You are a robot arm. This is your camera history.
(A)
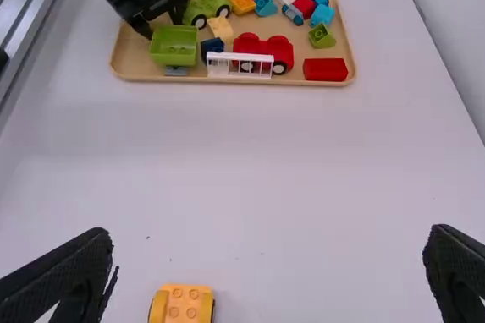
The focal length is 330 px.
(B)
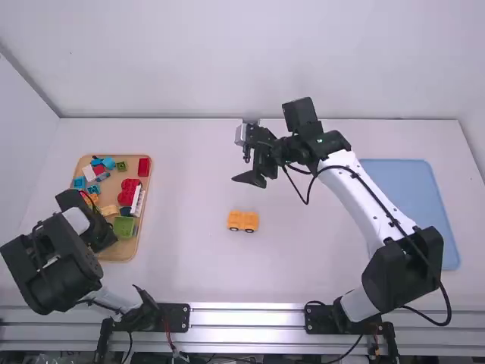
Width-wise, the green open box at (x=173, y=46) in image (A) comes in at 7cm.
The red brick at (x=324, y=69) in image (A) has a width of 4cm.
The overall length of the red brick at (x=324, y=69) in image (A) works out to 7cm.
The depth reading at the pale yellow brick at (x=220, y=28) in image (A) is 54cm.
